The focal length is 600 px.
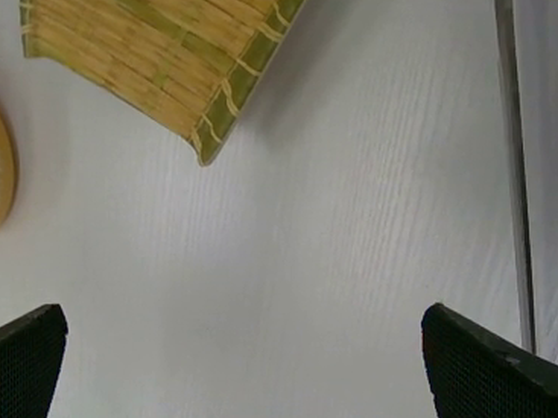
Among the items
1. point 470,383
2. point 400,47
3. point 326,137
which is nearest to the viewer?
point 470,383

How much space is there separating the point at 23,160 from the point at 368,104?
223mm

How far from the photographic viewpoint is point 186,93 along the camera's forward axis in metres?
0.266

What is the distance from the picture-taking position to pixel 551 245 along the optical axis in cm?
23.6

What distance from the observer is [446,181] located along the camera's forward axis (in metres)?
0.250

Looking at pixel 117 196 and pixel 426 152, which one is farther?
pixel 117 196

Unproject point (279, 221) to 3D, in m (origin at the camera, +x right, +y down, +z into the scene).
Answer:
(0.000, 0.006, 0.290)

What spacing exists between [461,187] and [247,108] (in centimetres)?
10.5

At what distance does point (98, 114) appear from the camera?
32.8 cm

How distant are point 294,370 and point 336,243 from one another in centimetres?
7.4

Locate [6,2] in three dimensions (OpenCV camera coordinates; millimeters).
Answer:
(-157, -120, 342)

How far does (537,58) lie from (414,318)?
11.9cm

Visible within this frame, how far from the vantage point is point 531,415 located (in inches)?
3.66

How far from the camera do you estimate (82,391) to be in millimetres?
385

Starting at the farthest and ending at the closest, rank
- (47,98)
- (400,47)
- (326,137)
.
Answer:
1. (47,98)
2. (326,137)
3. (400,47)

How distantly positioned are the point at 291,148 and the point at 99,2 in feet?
0.377

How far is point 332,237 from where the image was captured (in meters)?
0.279

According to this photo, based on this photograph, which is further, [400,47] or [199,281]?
[199,281]

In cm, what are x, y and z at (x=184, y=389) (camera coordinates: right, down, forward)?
(-5.5, 10.6, 34.3)

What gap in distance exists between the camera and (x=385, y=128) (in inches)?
10.12

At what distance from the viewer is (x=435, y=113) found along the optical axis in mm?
246

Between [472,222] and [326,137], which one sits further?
[326,137]

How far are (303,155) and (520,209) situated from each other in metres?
0.096
